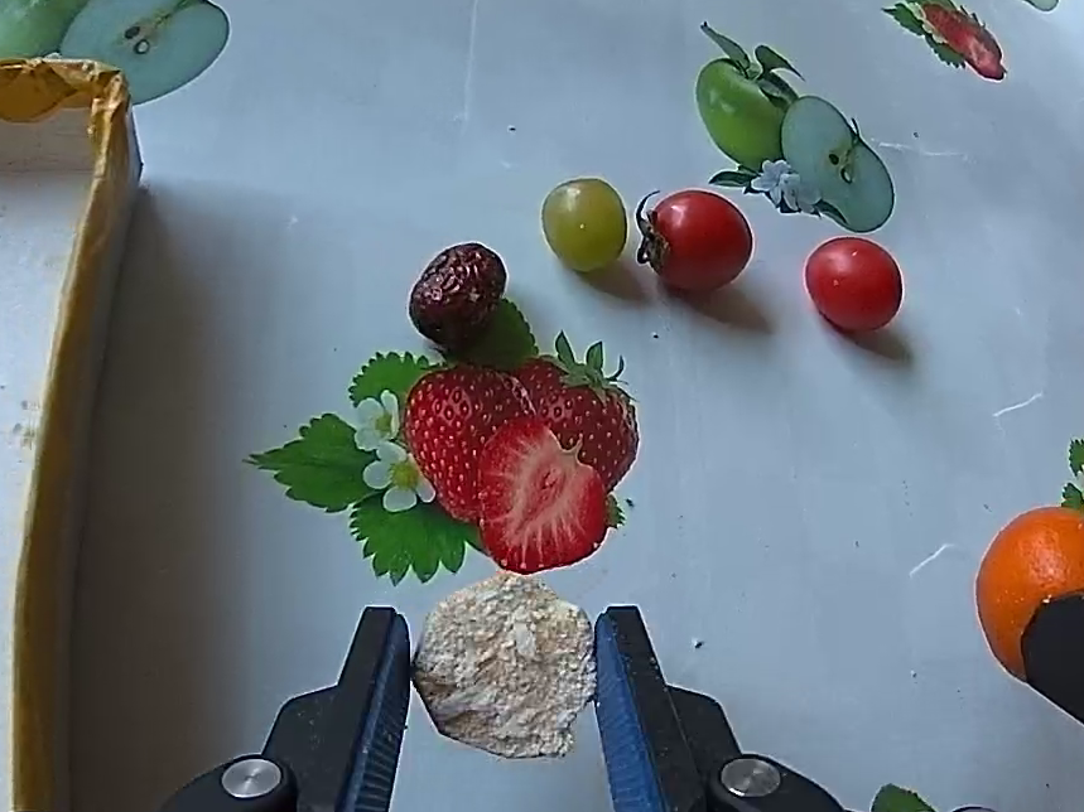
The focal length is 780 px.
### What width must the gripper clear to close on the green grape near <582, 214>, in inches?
0.9 inches.

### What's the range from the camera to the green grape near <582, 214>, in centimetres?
20.6 centimetres.

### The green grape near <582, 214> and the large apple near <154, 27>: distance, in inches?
6.1 inches.

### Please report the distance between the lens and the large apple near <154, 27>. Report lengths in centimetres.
21.3 centimetres.

